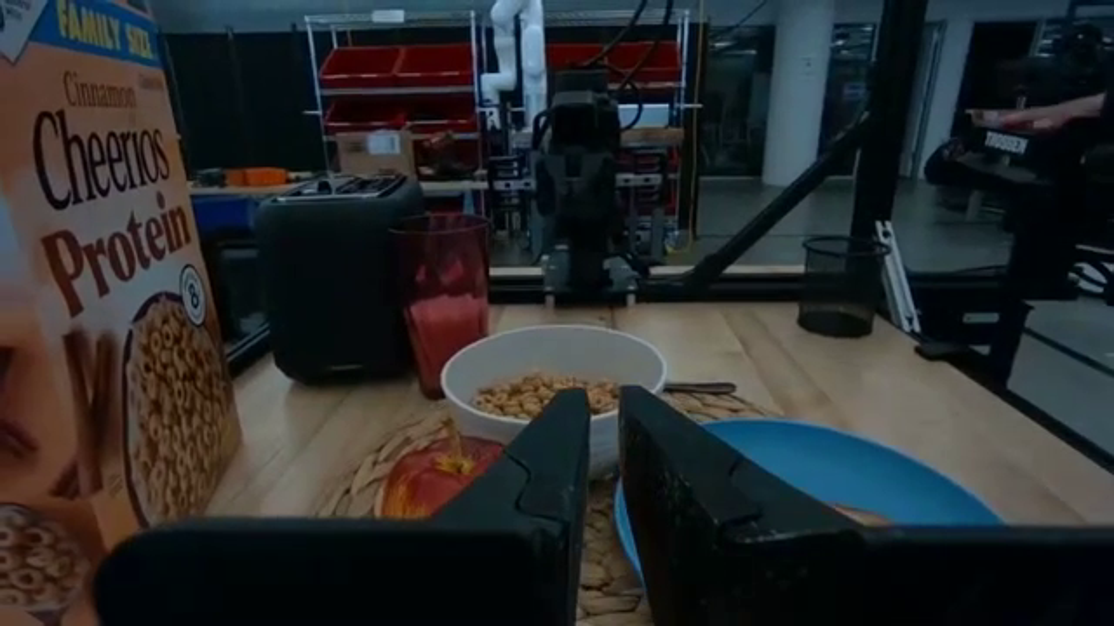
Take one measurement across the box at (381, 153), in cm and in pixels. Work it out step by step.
Actual size ≈ 37.2 cm
Edge pixels: (338, 153), (413, 153)
Size in pixels = 413 - 338 = 75 px
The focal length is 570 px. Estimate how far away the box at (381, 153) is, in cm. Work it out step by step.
Distance from the camera = focal length · actual size / size in pixels = 570 · 37.2 / 75 = 282.7 cm
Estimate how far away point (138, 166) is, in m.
0.32
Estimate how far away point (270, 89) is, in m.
4.25
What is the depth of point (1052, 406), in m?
0.56
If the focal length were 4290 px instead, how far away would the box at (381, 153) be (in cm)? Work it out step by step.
Distance from the camera = focal length · actual size / size in pixels = 4290 · 37.2 / 75 = 2127.8 cm
